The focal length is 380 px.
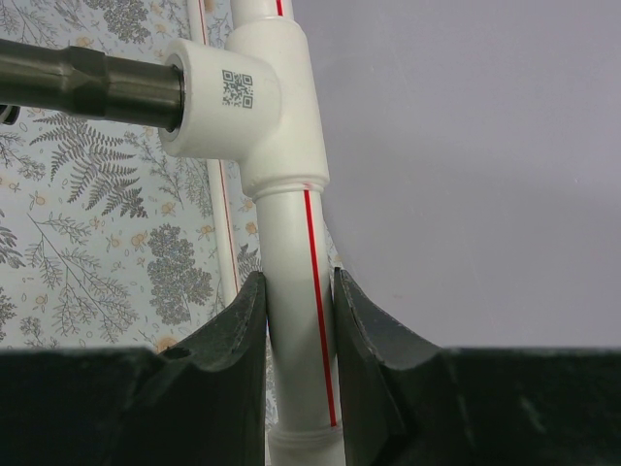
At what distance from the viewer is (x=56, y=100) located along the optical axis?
103 mm

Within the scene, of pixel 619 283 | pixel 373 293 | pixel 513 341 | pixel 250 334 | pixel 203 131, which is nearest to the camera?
pixel 250 334

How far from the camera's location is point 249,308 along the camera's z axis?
103 mm

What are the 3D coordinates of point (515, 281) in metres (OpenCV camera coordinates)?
(0.295, 0.067, 0.539)

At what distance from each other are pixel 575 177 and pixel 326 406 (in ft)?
1.518

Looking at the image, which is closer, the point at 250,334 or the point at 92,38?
the point at 250,334

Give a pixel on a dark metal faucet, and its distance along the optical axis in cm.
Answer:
(88, 82), 10.5 cm

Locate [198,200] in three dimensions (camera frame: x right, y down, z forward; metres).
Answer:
(-0.157, -0.048, 0.539)

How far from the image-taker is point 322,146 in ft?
0.474

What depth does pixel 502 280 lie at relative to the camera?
1.811 feet

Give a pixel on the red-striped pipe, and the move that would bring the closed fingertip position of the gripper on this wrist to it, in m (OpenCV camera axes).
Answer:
[292,234], offset (-0.004, -0.018, -0.018)

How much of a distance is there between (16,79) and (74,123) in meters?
0.413

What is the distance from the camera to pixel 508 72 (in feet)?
1.465

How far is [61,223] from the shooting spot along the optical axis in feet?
1.377

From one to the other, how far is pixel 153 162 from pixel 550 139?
0.497m

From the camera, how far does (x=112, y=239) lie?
452mm

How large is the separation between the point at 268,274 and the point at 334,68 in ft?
1.732

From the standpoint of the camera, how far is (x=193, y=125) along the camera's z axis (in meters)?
0.117

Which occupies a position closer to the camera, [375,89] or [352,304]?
[352,304]
